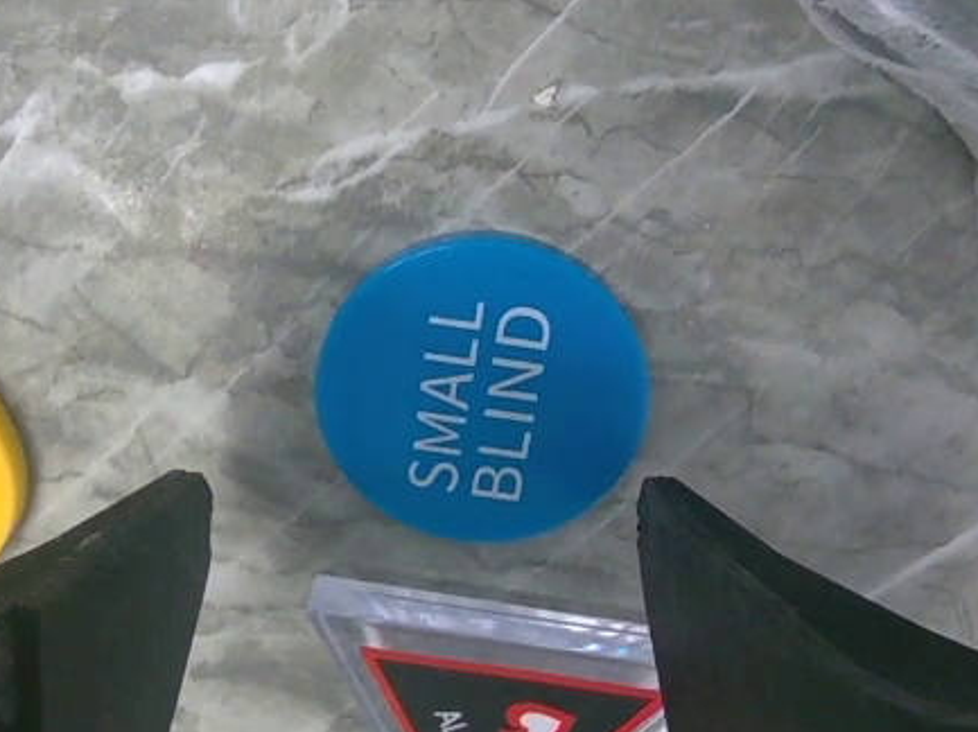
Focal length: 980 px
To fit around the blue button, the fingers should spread 50 millimetres.
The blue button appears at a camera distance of 145 millimetres.
